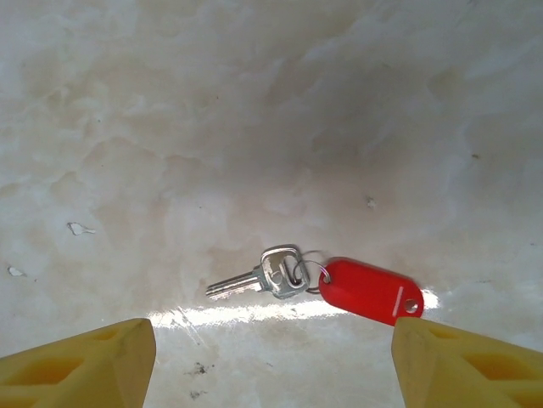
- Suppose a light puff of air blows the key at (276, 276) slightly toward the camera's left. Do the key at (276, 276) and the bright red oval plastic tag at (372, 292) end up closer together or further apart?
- further apart
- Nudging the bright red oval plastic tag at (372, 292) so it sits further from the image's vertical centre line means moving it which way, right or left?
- right
